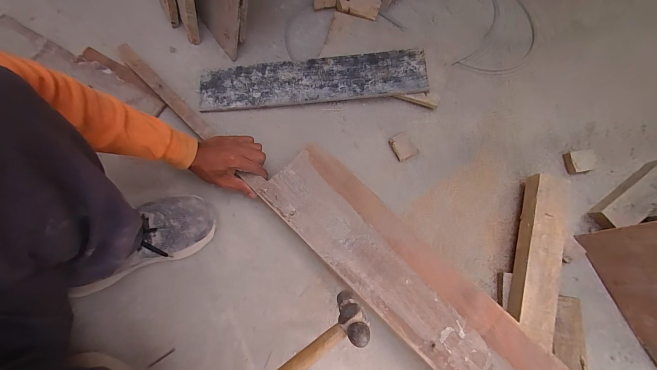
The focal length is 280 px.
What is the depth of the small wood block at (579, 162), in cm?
59.3
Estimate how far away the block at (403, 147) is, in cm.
58.8
